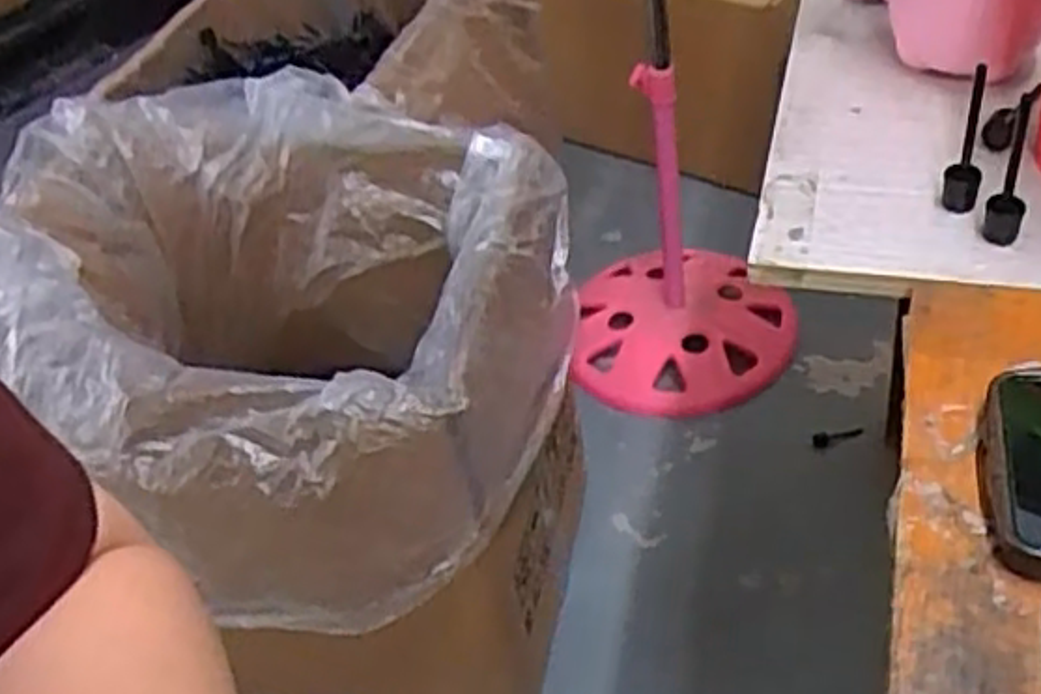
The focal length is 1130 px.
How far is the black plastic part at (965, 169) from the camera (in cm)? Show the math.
Endpoints: (984, 63), (954, 215)
Real size ≈ 6.1 cm
Apparent size = √((984 - 954)² + (215 - 63)²) = 155 px
Depth = focal length · real size / apparent size = 1130 · 6.1 / 155 = 44.5 cm
